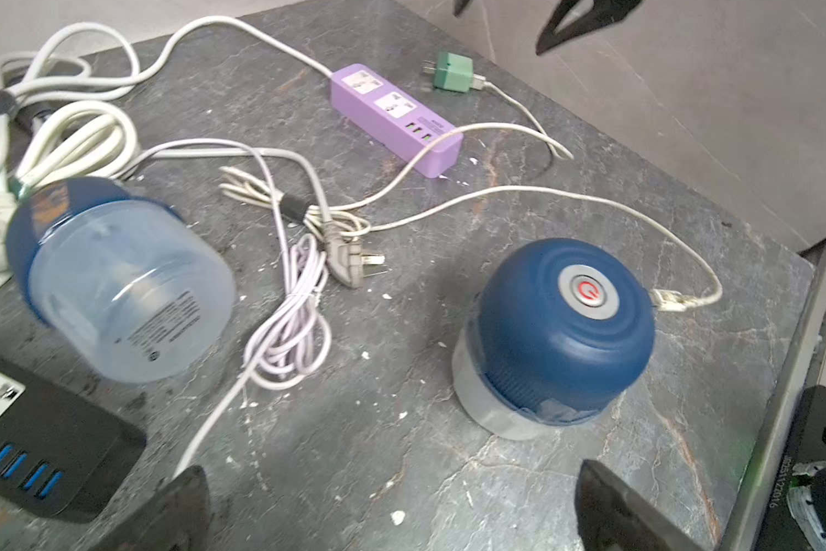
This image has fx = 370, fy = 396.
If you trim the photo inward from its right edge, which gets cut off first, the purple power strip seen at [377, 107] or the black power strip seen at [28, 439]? The purple power strip.
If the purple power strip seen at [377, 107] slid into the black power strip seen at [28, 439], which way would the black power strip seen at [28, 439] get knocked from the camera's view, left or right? Left.
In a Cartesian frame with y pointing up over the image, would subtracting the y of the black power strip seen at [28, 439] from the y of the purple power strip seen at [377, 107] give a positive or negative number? Positive.
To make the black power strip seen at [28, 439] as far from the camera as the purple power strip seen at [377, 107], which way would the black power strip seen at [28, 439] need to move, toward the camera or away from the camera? Away from the camera.
